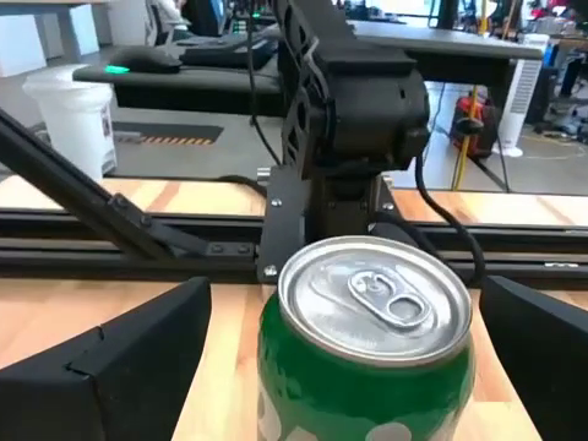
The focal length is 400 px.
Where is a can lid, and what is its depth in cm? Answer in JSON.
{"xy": [377, 300], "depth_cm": 10.9}
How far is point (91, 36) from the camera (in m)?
4.44
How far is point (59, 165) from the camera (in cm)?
26.6
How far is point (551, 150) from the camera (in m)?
3.51
